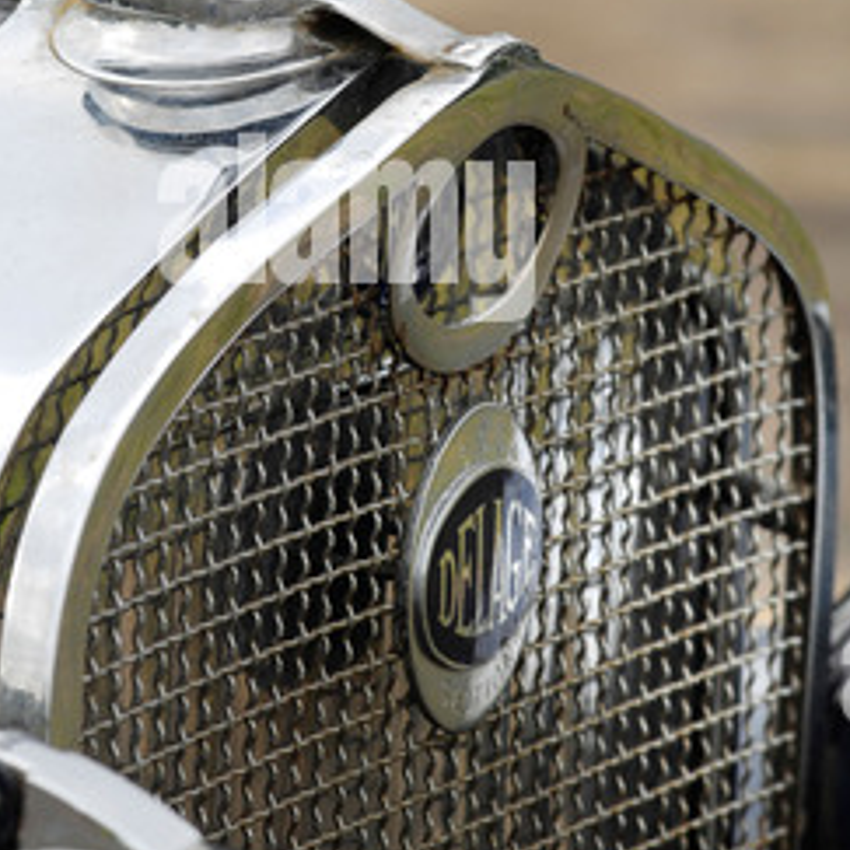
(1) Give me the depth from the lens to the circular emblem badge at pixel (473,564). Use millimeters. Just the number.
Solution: 1505
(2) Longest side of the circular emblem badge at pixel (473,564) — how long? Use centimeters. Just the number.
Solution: 11
